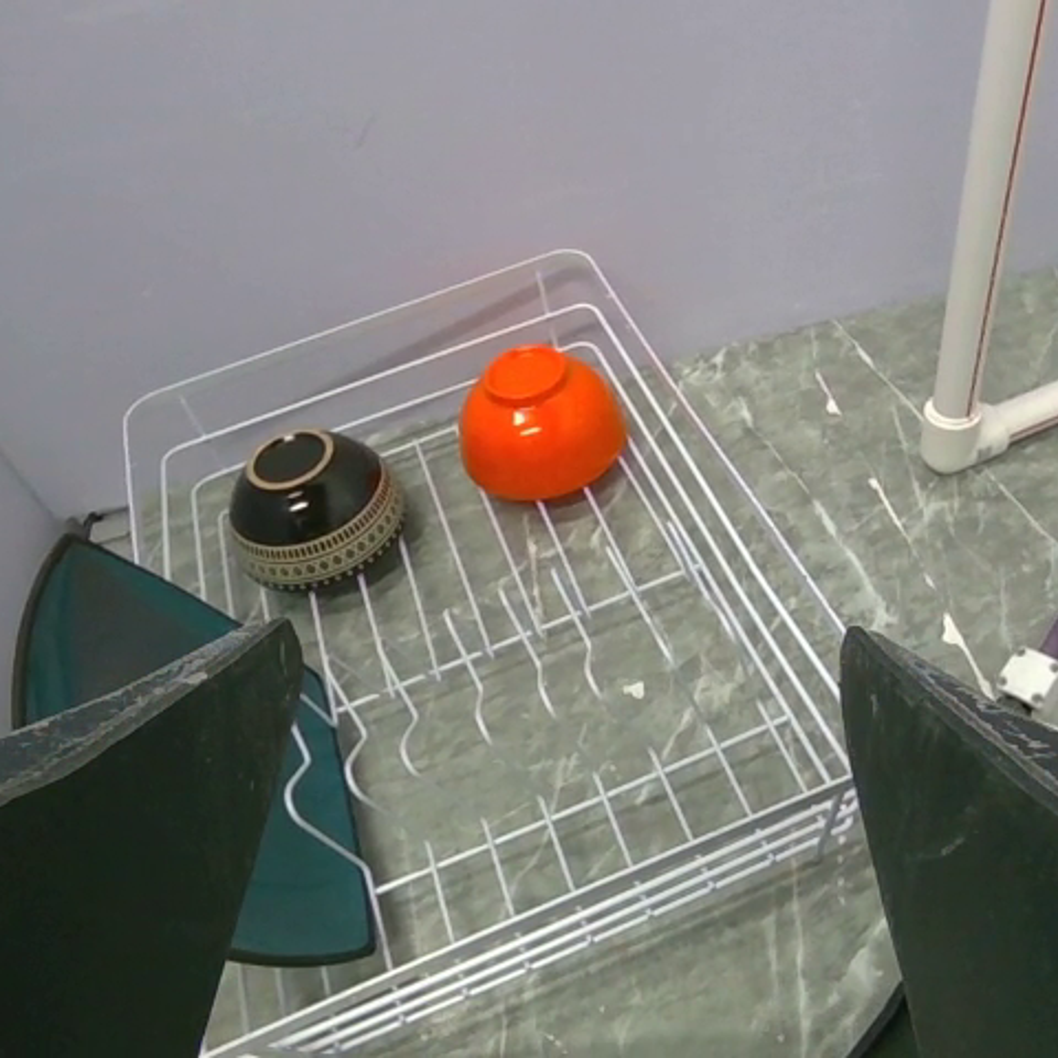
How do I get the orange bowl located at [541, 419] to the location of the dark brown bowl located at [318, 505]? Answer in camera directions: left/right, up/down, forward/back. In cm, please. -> 13.0 centimeters to the left, 5.3 centimeters down and 1.8 centimeters back
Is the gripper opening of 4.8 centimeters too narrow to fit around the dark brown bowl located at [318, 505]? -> yes
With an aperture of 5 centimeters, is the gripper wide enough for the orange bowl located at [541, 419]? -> no
